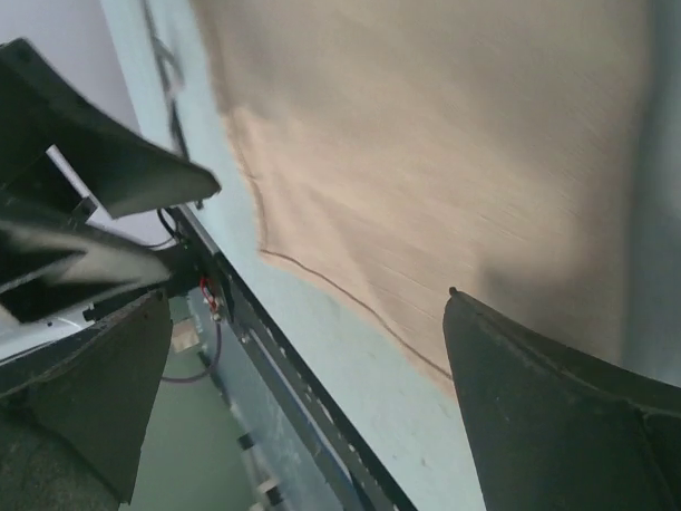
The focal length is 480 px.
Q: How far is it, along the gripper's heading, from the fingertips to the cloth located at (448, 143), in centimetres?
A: 3.4cm along the approach axis.
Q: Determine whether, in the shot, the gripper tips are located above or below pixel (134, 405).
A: In the shot, the gripper tips are above pixel (134, 405).
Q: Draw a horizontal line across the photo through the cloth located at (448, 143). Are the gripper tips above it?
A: No.
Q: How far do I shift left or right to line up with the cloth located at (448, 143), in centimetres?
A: Approximately 4.3cm to the right.
